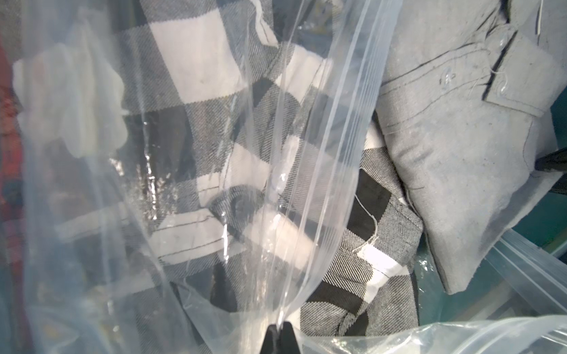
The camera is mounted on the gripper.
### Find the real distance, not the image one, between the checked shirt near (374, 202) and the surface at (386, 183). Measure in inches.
0.6 inches or so.

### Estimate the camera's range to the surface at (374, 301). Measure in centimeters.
Somewhere near 16.5 centimeters.

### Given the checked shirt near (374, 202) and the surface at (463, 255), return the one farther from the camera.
The surface at (463, 255) sits farther back.

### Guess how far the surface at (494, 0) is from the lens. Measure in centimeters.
Somewhere near 15.3 centimeters.

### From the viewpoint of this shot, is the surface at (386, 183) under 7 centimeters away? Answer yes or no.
no

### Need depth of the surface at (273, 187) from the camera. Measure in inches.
Roughly 5.3 inches.

